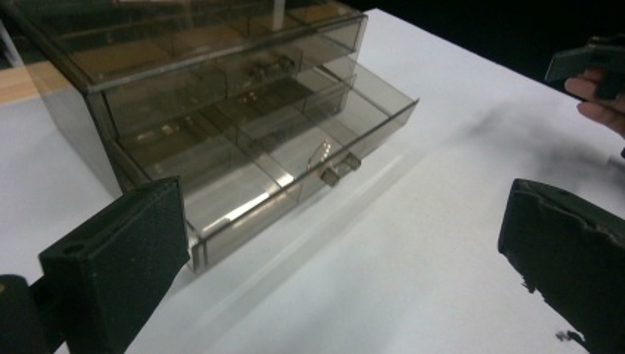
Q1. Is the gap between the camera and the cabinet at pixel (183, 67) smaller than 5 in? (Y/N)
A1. N

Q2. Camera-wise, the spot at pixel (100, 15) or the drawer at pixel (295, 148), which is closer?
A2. Looks like the spot at pixel (100, 15).

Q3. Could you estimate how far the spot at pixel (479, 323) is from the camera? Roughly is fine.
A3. Depth: 22 cm.

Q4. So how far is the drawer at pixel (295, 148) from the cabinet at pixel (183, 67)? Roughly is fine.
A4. They're about 14 cm apart.

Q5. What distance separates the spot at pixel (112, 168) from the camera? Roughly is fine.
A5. Roughly 19 cm from the viewpoint.

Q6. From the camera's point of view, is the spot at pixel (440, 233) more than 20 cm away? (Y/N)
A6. Y

